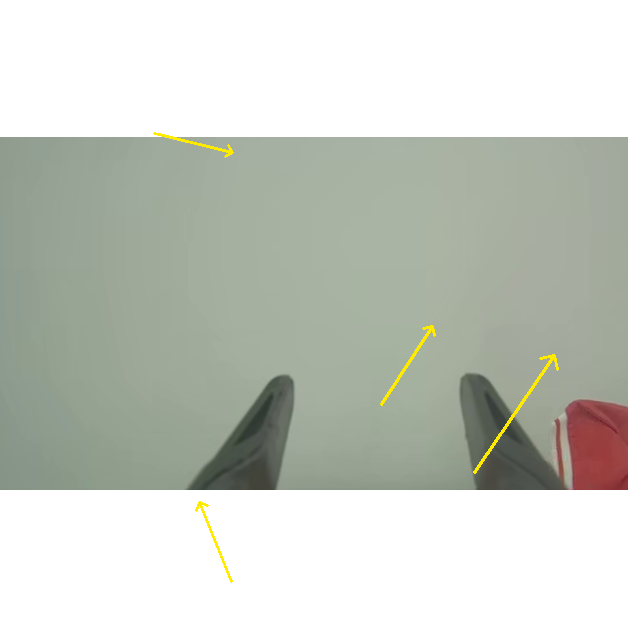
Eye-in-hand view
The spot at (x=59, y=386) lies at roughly 68cm from the camera.
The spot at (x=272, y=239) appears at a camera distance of 62cm.
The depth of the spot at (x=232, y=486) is 8cm.
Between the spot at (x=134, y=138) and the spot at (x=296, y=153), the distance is 22cm.
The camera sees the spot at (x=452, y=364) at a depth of 60cm.
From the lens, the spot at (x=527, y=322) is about 59cm away.
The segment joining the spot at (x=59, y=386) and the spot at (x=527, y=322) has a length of 72cm.
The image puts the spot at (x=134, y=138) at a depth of 64cm.
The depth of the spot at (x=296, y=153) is 61cm.
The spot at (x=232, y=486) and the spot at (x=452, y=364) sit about 57cm from each other.
